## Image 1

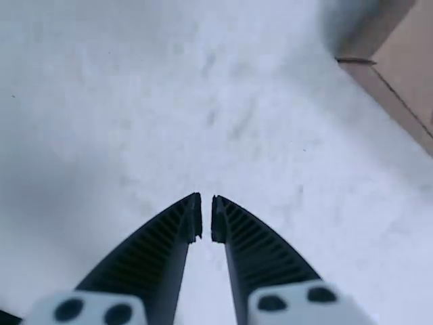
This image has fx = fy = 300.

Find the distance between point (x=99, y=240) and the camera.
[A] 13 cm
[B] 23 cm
[B]

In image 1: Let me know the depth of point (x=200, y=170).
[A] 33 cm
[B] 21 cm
[B]

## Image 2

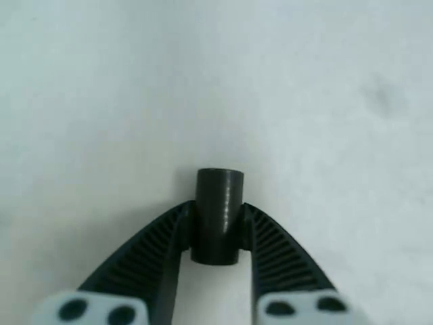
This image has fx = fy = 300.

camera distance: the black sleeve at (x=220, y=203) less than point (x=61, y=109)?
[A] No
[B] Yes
[B]

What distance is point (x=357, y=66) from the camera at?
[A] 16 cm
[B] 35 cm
[A]

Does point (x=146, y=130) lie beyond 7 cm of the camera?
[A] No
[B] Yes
[B]

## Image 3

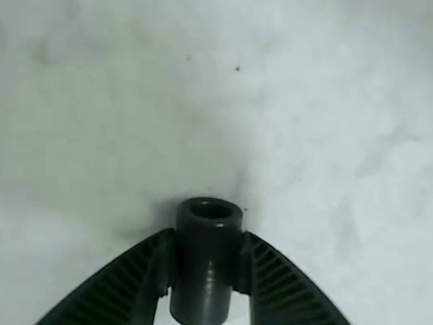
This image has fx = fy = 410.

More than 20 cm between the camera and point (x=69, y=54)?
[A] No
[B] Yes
[A]

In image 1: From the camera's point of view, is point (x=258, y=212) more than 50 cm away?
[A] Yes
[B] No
[B]

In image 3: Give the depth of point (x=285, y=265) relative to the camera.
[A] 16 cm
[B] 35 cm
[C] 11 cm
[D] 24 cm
[C]

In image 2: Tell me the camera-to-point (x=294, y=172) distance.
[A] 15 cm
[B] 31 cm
[A]

